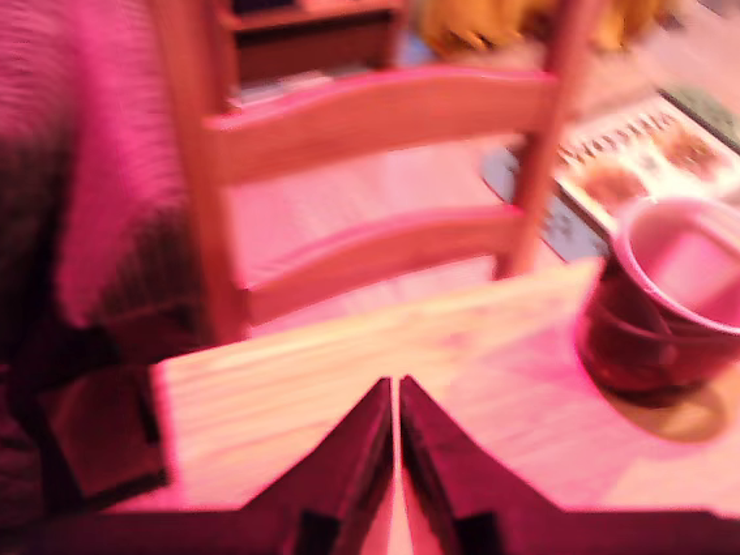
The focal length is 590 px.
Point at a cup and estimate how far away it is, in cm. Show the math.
Pixel: (704, 291)
Endpoints: (651, 401), (728, 207)
Size in pixels = sqrt((728 - 651)^2 + (401 - 207)^2) = 209 px
True size ≈ 10.1 cm
Depth = focal length * true size / size in pixels = 590 * 10.1 / 209 = 28.5 cm
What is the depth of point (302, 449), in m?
0.27
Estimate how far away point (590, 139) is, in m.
1.61
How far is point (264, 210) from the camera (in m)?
1.38
